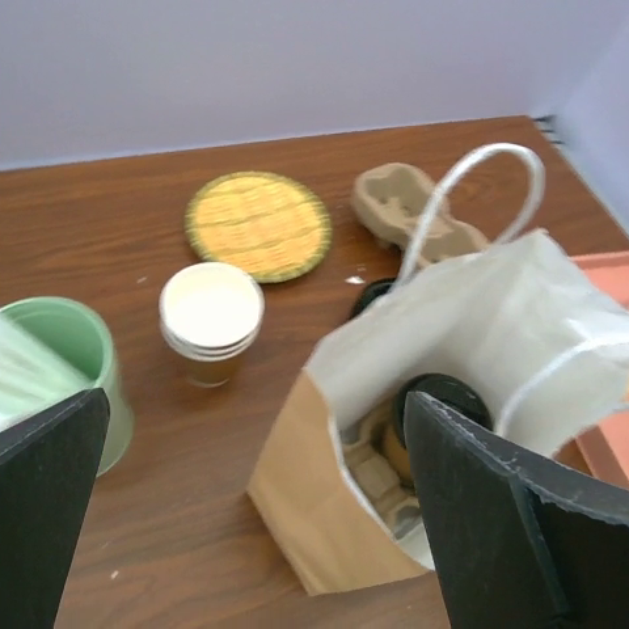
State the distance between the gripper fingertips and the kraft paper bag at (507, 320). around 309 mm
